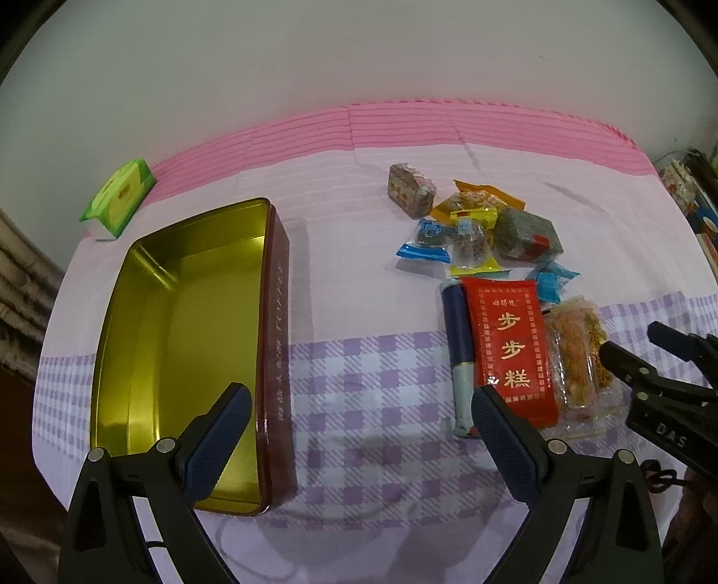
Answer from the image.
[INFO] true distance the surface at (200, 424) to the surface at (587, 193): 44.5 cm.
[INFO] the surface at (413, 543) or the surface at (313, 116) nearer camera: The surface at (413, 543).
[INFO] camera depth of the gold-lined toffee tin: 21.6 cm.
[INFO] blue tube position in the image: (460, 343)
